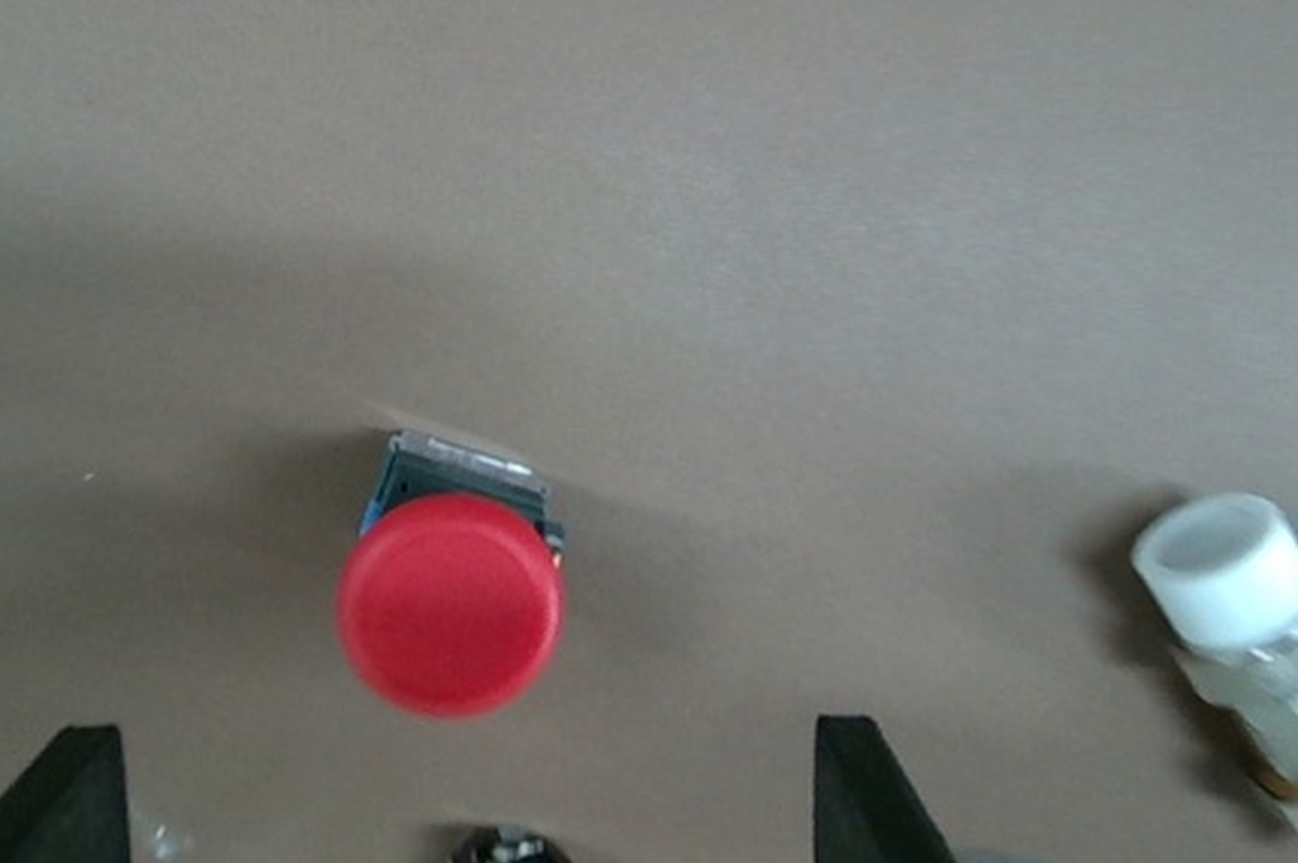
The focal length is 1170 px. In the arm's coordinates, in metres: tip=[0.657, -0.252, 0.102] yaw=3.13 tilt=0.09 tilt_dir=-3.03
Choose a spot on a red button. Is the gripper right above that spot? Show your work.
Red button: pixel (451, 586)
Spot straight below the gripper: (471, 661)
Gap right in the picture ≈ -0.002 m
Gap up in the picture ≈ 0.013 m
Picture right, in the arm's axes = (cos(yaw), sin(yaw)) = (cos(3.13), sin(3.13)) = (-1.000, 0.012)
Picture up, in the arm's axes = (-sin(yaw), cos(yaw)) = (-0.012, -1.000)
Move = gap right × picture right + gap up × picture up = -0.002 × (-1.000, 0.012) + 0.013 × (-0.012, -1.000) = (0.002, -0.013) m
Goal = tip + move = (0.657, -0.252) + (0.002, -0.013) = (0.659, -0.265) m
Distance to move = √(0.002² + (-0.013)²) = 0.013 m
Lined up (within 0.02 m)? 0.013 < 0.02, so yes
